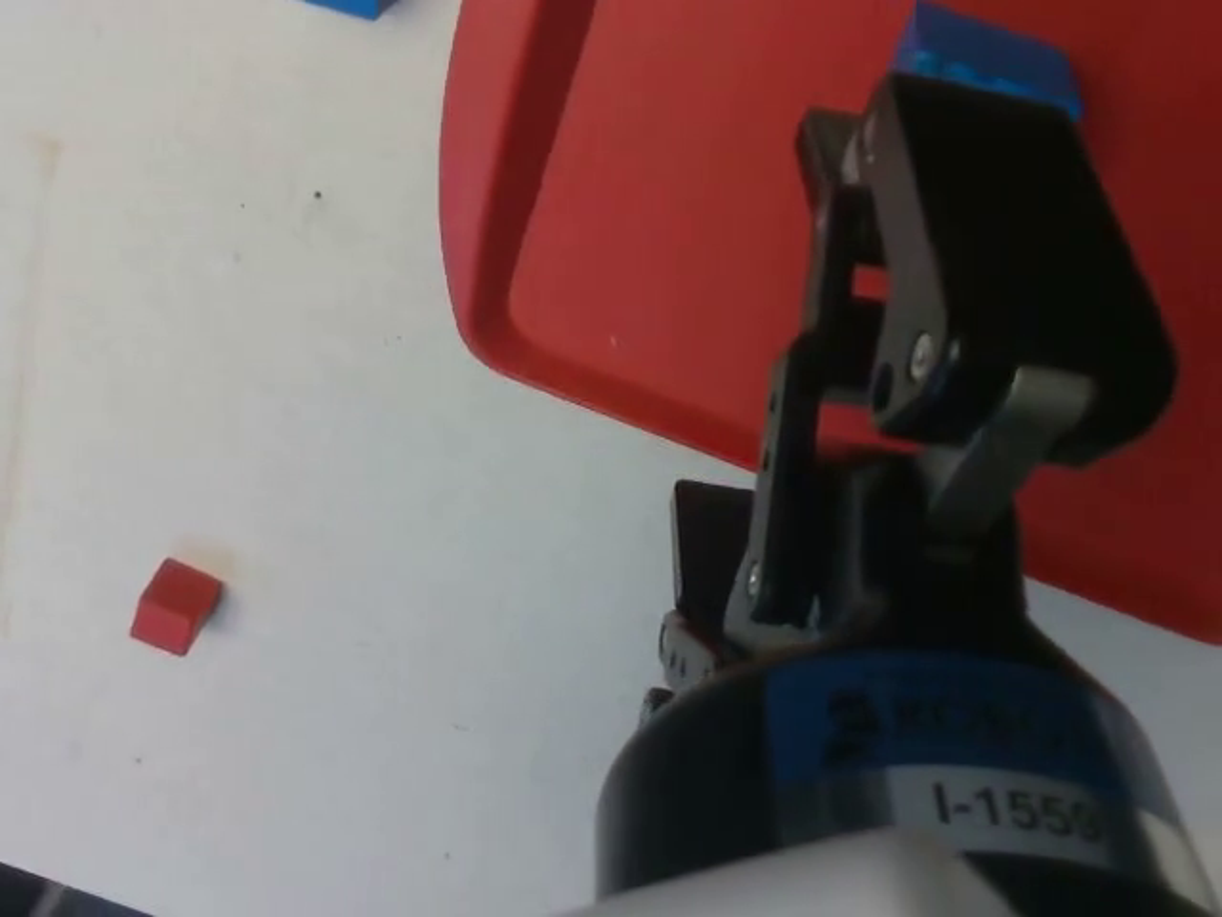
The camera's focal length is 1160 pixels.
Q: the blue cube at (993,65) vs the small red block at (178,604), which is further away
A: the small red block
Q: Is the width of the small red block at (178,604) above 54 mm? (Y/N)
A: N
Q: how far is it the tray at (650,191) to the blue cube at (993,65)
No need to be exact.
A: 125 mm
